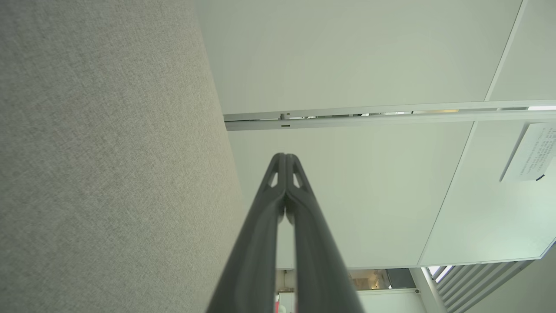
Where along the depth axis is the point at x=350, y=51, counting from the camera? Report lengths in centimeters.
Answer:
Depth: 69.4 cm.
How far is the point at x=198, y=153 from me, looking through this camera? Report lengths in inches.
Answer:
That's 12.8 in.
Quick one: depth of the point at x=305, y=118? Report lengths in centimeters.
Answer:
That's 82.8 cm.
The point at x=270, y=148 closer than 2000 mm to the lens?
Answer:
yes
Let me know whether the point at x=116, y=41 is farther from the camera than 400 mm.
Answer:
no
